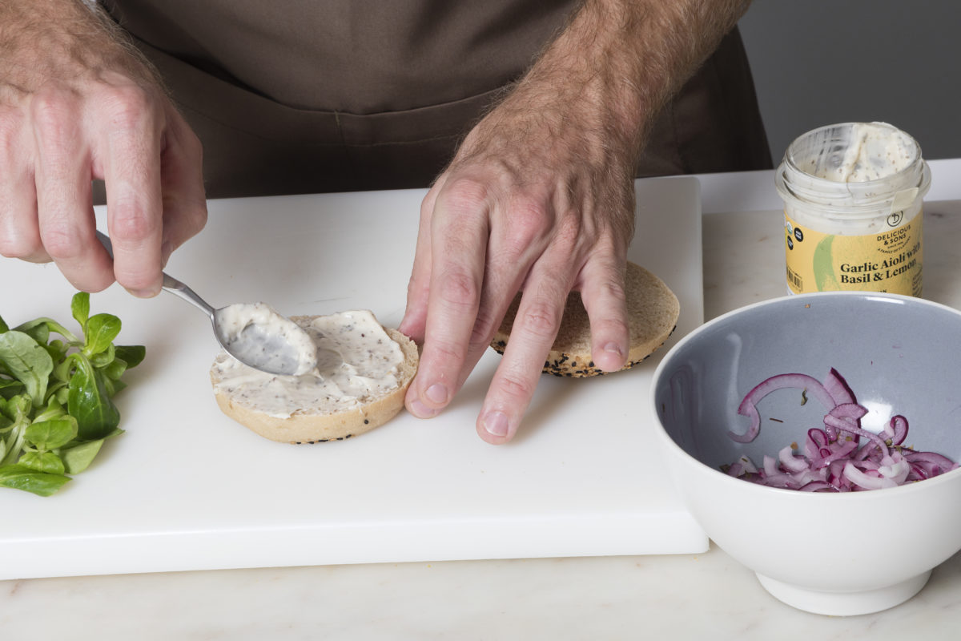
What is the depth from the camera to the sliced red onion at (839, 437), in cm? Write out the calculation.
Edges: (720, 466), (958, 466)
Actual size across the view ≈ 9.8 cm
Size in the image = 958 - 720 = 238 px
Focal length ≈ 2390 px
Depth = focal length · actual size / size in the image = 2390 · 9.8 / 238 = 98.4 cm
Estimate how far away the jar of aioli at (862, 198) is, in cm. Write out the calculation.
Edges: (852, 122), (852, 291)
Actual size across the view ≈ 7.4 cm
Size in the image = 291 - 122 = 169 px
Depth = focal length · actual size / size in the image = 2390 · 7.4 / 169 = 104.7 cm
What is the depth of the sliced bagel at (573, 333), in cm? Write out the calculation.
Edges: (499, 353), (678, 298)
Actual size across the view ≈ 8.6 cm
Size in the image = √((678 - 499)² + (353 - 298)²) = 187 px
Depth = focal length · actual size / size in the image = 2390 · 8.6 / 187 = 109.9 cm
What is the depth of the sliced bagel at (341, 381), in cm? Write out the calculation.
Edges: (211, 385), (418, 364)
Actual size across the view ≈ 9.3 cm
Size in the image = √((418 - 211)² + (385 - 364)²) = 208 px
Depth = focal length · actual size / size in the image = 2390 · 9.3 / 208 = 106.9 cm
